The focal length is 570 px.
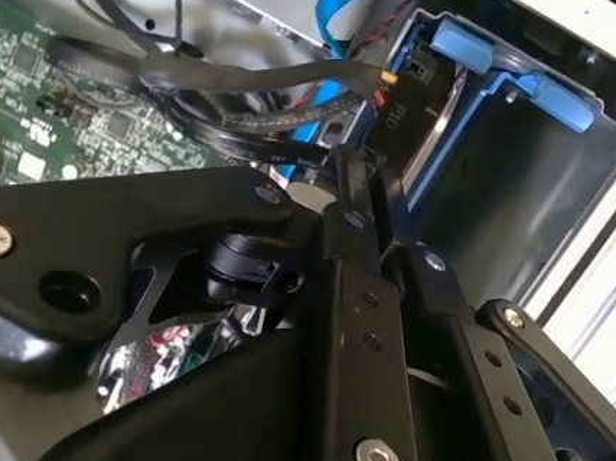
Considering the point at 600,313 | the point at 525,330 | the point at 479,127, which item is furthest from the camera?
the point at 600,313

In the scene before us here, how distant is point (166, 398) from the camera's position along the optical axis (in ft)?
0.236

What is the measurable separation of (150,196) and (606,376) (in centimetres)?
32.5

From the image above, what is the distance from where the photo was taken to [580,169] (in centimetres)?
17.5

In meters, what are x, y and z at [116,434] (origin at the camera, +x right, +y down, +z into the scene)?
(-0.021, 0.022, 0.065)

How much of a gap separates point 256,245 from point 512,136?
0.178m

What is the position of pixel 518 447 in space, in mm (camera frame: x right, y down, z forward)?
(28, 29, 75)

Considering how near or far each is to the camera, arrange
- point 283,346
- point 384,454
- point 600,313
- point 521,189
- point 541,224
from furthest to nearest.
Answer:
point 600,313
point 521,189
point 541,224
point 283,346
point 384,454

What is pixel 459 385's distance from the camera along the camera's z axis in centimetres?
8.9

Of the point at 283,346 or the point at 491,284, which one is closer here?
the point at 283,346

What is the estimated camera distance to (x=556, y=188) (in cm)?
18.8

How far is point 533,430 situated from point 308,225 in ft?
0.192

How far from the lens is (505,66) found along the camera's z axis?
0.168m

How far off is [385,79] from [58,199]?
9.8cm

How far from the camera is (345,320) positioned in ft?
0.284

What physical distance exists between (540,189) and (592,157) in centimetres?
3.1

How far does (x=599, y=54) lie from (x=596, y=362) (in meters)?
0.242

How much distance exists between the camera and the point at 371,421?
7.1 centimetres

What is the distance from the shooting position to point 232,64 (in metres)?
0.303

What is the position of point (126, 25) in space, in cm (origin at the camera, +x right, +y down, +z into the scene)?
(-9.5, -10.8, 30.1)

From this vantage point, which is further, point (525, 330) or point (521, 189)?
point (521, 189)

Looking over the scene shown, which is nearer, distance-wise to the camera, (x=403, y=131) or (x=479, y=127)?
(x=403, y=131)

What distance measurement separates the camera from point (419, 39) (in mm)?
156
